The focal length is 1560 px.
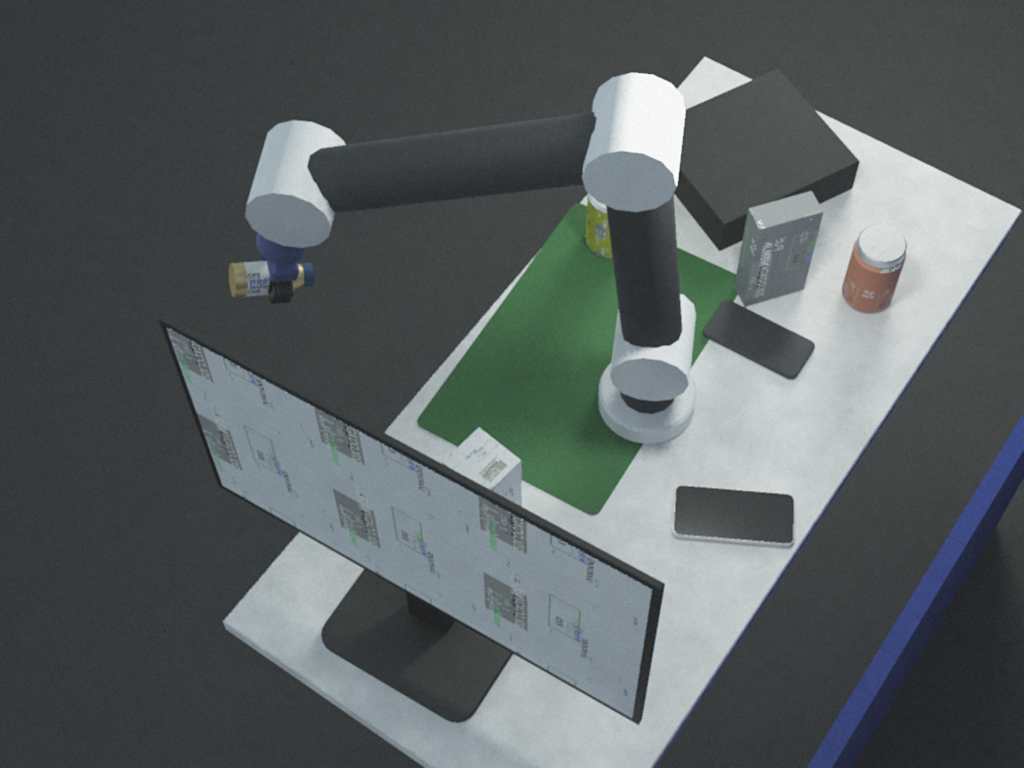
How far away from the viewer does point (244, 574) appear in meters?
2.89

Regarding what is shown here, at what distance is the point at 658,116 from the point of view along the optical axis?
5.340ft

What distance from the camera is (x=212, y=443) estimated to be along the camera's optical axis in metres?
1.83

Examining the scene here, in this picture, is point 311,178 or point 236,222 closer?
point 311,178

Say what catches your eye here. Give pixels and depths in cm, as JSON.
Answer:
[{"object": "bottle", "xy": [259, 278], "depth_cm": 195.1}, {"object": "monitor", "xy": [421, 548], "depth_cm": 171.5}]

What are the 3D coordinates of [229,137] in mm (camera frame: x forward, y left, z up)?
(3452, 625, 545)

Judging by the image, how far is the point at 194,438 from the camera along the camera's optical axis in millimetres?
3046

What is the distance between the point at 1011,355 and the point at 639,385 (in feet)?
4.69

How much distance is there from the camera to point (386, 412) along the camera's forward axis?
3072mm

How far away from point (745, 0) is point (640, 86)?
2137 millimetres

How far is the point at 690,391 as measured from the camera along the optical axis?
207.4 cm

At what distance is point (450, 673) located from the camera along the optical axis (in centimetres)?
189.6

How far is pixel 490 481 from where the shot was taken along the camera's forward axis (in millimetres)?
1902

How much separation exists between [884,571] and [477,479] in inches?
48.74

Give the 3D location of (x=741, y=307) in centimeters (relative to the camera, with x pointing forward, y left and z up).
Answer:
(217.7, -32.0, 10.7)

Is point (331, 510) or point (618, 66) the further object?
point (618, 66)

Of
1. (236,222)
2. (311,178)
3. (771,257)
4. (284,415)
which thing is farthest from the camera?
(236,222)

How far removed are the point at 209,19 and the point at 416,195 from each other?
210.6 cm
